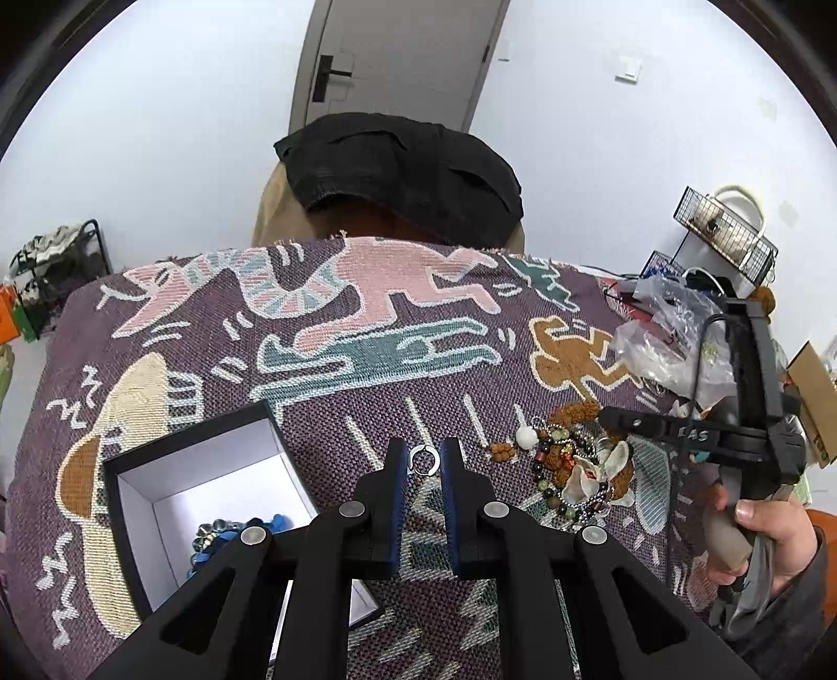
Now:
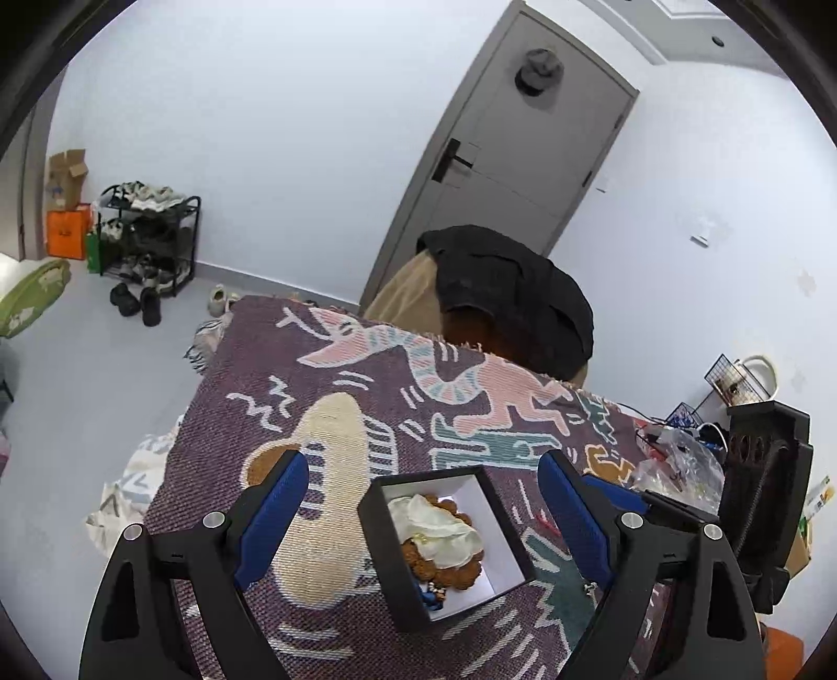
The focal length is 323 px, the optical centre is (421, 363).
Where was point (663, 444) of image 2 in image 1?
[643, 299]
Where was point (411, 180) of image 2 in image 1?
[292, 111]
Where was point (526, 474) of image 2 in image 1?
[422, 385]
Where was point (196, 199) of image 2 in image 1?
[92, 222]
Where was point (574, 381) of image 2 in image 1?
[508, 246]
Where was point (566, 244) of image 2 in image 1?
[481, 122]
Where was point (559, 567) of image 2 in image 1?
hidden
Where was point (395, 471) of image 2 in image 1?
hidden
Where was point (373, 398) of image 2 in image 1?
[185, 346]
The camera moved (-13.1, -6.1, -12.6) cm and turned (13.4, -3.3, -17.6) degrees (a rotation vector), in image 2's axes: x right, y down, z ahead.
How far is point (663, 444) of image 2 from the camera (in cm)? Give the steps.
Match in image 1: (643, 299)
Lens distortion: too large to triangulate
Depth ≈ 48.0 cm
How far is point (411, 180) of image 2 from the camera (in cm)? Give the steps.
Match in image 1: (292, 111)
Lens distortion: too large to triangulate
Depth ≈ 136.6 cm
